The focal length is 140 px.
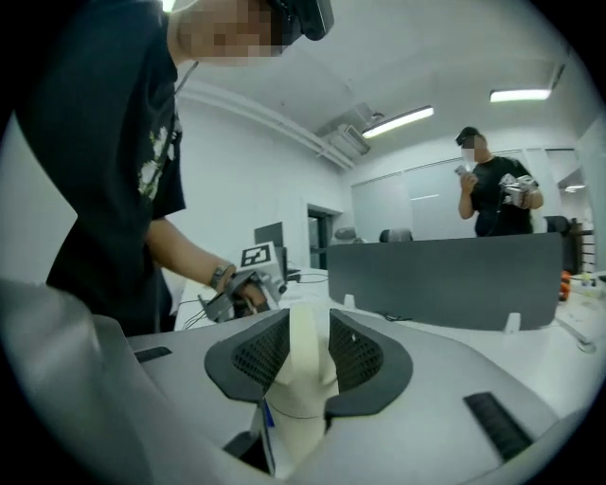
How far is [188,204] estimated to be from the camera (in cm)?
124.7

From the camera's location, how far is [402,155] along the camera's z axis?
2273 millimetres

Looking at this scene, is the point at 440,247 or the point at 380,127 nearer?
the point at 440,247

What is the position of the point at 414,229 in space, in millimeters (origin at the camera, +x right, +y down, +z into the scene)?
(1790, -232, 2138)

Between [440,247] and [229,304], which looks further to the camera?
[440,247]

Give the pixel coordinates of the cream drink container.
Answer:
(301, 374)

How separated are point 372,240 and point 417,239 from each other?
85.6cm

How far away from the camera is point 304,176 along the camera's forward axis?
2.30 m

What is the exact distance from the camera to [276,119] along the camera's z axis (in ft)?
5.22

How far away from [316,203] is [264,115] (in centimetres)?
160.1

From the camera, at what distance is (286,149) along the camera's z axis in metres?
2.07

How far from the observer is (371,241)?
2756 millimetres

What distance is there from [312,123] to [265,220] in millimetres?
2072

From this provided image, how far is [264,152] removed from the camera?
182.7cm

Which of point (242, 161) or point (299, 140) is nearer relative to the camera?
point (242, 161)

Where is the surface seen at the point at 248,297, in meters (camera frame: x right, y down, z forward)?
(-0.092, 0.082, 0.196)

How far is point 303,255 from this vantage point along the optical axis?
2236 mm

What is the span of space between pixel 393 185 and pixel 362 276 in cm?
274.3
